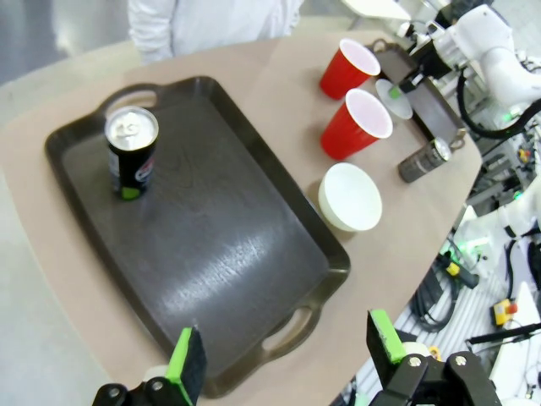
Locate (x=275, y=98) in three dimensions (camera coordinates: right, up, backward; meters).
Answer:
(0.021, 0.213, -0.562)

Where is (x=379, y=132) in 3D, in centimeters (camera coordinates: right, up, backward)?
(19.6, 13.1, -48.3)

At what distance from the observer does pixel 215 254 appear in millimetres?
390

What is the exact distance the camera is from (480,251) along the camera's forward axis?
2.859ft

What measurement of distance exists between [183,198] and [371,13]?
1232 millimetres

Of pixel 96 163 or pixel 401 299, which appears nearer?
pixel 96 163

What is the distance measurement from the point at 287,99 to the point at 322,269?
337mm

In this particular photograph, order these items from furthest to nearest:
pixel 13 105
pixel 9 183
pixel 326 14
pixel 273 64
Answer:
1. pixel 326 14
2. pixel 13 105
3. pixel 273 64
4. pixel 9 183

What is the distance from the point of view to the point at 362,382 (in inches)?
22.49

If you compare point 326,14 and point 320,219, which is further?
point 326,14

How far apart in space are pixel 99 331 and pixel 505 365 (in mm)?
1124

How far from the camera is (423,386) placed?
0.077 meters

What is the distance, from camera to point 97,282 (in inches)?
12.40

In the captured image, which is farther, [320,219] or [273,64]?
[273,64]

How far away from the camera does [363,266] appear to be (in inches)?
19.56

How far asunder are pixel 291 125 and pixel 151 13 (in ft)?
1.227

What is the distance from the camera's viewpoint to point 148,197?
37.8 centimetres

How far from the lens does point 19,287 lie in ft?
2.915

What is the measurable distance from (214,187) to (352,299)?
27.6 cm

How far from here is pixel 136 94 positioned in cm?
41.1

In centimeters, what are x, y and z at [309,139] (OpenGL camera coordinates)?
(8.5, 13.1, -55.5)

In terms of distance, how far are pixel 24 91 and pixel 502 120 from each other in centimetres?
352.2

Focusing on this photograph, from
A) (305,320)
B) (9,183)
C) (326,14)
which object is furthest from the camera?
(326,14)
